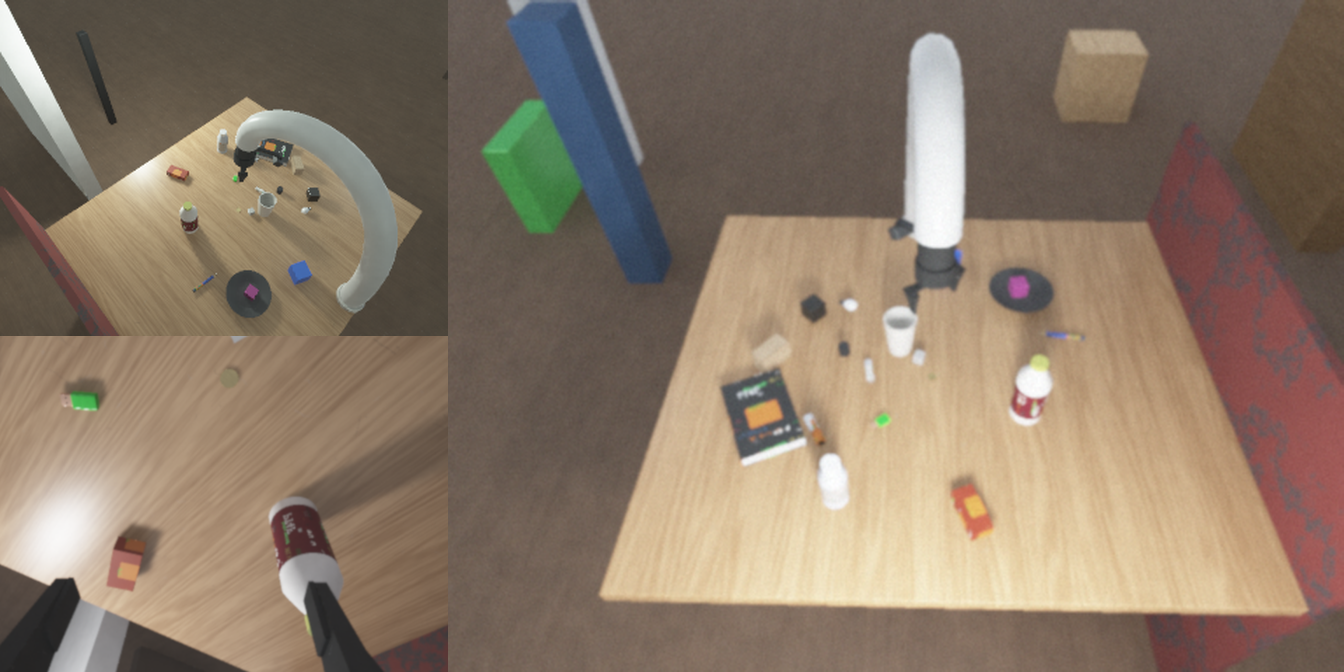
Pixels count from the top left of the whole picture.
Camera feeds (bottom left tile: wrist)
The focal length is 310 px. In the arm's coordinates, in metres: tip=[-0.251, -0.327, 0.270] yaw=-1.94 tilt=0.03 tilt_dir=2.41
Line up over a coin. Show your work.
Coin: at (229, 378)
Going straight down, the gripper lands at: (211, 383)
Gap right in the picture ≈ 0.017 m
Gap up in the picture ≈ 0.006 m
Picture right, in the arm's axes = (cos(yaw), sin(yaw)) = (cos(-1.94), sin(-1.94)) = (-0.361, -0.933)
Picture up, in the arm's axes = (-sin(yaw), cos(yaw)) = (0.933, -0.361)
Move = gap right · picture right + gap up · picture up = 0.017 · (-0.361, -0.933) + 0.006 · (0.933, -0.361) = (-0.001, -0.018) m
Target = tip + move = (-0.251, -0.327) + (-0.001, -0.018) = (-0.252, -0.345) m
Distance to move = √((-0.001)² + (-0.018)²) = 0.018 m
Lined up to begin with (within 0.02 m)? 0.018 < 0.02, so yes
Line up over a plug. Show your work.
Plug: at (80, 400)
Going straight down, the gripper lands at: (211, 383)
Gap right in the picture ≈ -0.132 m
Gap up in the picture ≈ -0.016 m
Picture right, in the arm's axes = (cos(yaw), sin(yaw)) = (cos(-1.94), sin(-1.94)) = (-0.361, -0.933)
Picture up, in the arm's axes = (-sin(yaw), cos(yaw)) = (0.933, -0.361)
Move = gap right · picture right + gap up · picture up = -0.132 · (-0.361, -0.933) + (-0.016) · (0.933, -0.361) = (0.033, 0.129) m
Target = tip + move = (-0.251, -0.327) + (0.033, 0.129) = (-0.218, -0.198) m
Distance to move = √(0.033² + 0.129²) = 0.133 m
Lined up to begin with (within 0.02 m)? 0.133 ≥ 0.02, so no
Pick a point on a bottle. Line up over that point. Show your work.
Bottle: at (303, 550)
Going straight down, the gripper lands at: (211, 383)
Gap right in the picture ≈ 0.096 m
Gap up in the picture ≈ -0.143 m
Picture right, in the arm's axes = (cos(yaw), sin(yaw)) = (cos(-1.94), sin(-1.94)) = (-0.361, -0.933)
Picture up, in the arm's axes = (-sin(yaw), cos(yaw)) = (0.933, -0.361)
Move = gap right · picture right + gap up · picture up = 0.096 · (-0.361, -0.933) + (-0.143) · (0.933, -0.361) = (-0.168, -0.038) m
Target = tip + move = (-0.251, -0.327) + (-0.168, -0.038) = (-0.419, -0.365) m
Distance to move = √((-0.168)² + (-0.038)²) = 0.172 m
Lined up to begin with (within 0.02 m)? 0.172 ≥ 0.02, so no
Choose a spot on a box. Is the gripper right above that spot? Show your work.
Box: at (125, 563)
Going straight down, the gripper lands at: (211, 383)
Gap right in the picture ≈ -0.120 m
Gap up in the picture ≈ -0.244 m
Picture right, in the arm's axes = (cos(yaw), sin(yaw)) = (cos(-1.94), sin(-1.94)) = (-0.361, -0.933)
Picture up, in the arm's axes = (-sin(yaw), cos(yaw)) = (0.933, -0.361)
Move = gap right · picture right + gap up · picture up = -0.120 · (-0.361, -0.933) + (-0.244) · (0.933, -0.361) = (-0.184, 0.200) m
Target = tip + move = (-0.251, -0.327) + (-0.184, 0.200) = (-0.435, -0.127) m
Distance to move = √((-0.184)² + 0.200²) = 0.272 m
Lined up (within 0.02 m)? 0.272 ≥ 0.02, so no
